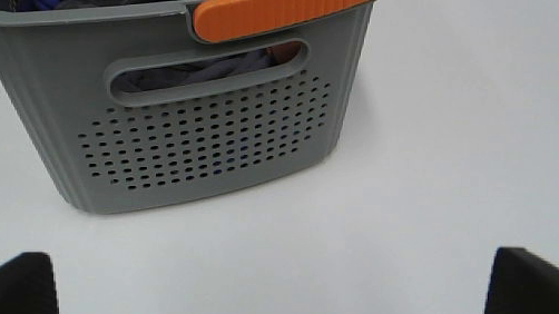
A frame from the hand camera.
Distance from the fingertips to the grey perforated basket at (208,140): 10.1 inches.
